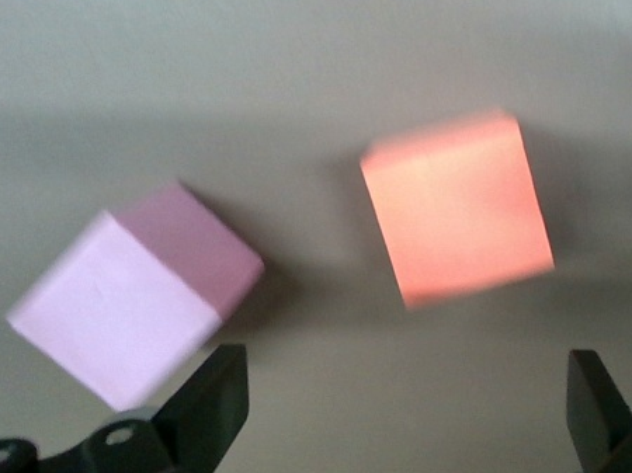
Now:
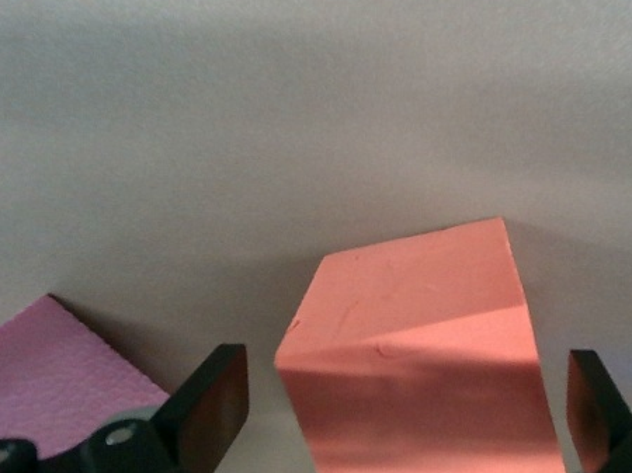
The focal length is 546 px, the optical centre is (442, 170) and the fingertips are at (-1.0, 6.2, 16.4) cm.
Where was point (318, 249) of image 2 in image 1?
[365, 134]
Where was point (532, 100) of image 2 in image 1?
[520, 31]
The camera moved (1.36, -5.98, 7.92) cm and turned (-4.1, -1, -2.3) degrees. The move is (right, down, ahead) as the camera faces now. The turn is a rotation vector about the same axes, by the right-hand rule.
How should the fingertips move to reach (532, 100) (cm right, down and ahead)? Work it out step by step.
Same point in image 1: (520, 31)
Lens distortion: small
Corrected for the turn = (520, 31) rotated by (4.1, 1, 2.3) degrees = (538, -8)
Parallax in y = -8 − 100 = -108 px
Pixels from centre = -8 − 170 = -178 px
Depth = (focal length × move down − pixels from centre × move ahead) ÷ parallax = (546 × (-5.98) − (-178) × 7.92) ÷ (-108) = (-3265.08 − (-1409.76)) ÷ (-108) = -1855.32 ÷ (-108) = 17.2 cm
Right of the camera = (x − centre x) × depth ÷ focal length = (532 − 442) × 17.2 ÷ 546 = 2.8 cm
Down from the camera = (y − centre y) × depth ÷ focal length = (100 − 170) × 17.2 ÷ 546 = -2.2 cm
From the fingertips = (right, down, depth) − fingertips = (2.8, -2.2, 17.2) − (-1.0, 6.2, 16.4) = (3.8, -8.4, 0.8) cm
If I closed now, would that point be between the fingertips? no
